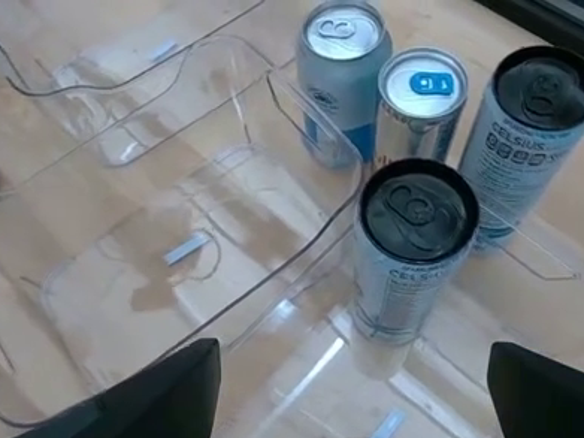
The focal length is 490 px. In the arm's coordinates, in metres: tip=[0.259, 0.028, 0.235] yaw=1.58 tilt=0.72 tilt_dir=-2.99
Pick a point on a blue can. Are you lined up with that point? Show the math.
Blue can: pixel (344, 51)
Spot straight below the gripper: (369, 420)
Gap right in the picture ≈ -0.006 m
Gap up in the picture ≈ 0.216 m
Picture right, in the arm's axes = (cos(yaw), sin(yaw)) = (cos(1.58), sin(1.58)) = (-0.009, 1.000)
Picture up, in the arm's axes = (-sin(yaw), cos(yaw)) = (-1.000, -0.009)
Move = gap right × picture right + gap up × picture up = -0.006 × (-0.009, 1.000) + 0.216 × (-1.000, -0.009) = (-0.216, -0.008) m
Target = tip + move = (0.259, 0.028) + (-0.216, -0.008) = (0.043, 0.020) m
Length of the move = √((-0.216)² + (-0.008)²) = 0.216 m
Lined up (within 0.02 m)? 0.216 ≥ 0.02, so no
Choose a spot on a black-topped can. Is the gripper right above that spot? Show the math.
Black-topped can: pixel (542, 90)
Spot straight below the gripper: (369, 420)
Gap right in the picture ≈ 0.095 m
Gap up in the picture ≈ 0.151 m
Picture right, in the arm's axes = (cos(yaw), sin(yaw)) = (cos(1.58), sin(1.58)) = (-0.009, 1.000)
Picture up, in the arm's axes = (-sin(yaw), cos(yaw)) = (-1.000, -0.009)
Move = gap right × picture right + gap up × picture up = 0.095 × (-0.009, 1.000) + 0.151 × (-1.000, -0.009) = (-0.152, 0.094) m
Target = tip + move = (0.259, 0.028) + (-0.152, 0.094) = (0.107, 0.122) m
Length of the move = √((-0.152)² + 0.094²) = 0.179 m
Lined up (within 0.02 m)? 0.179 ≥ 0.02, so no
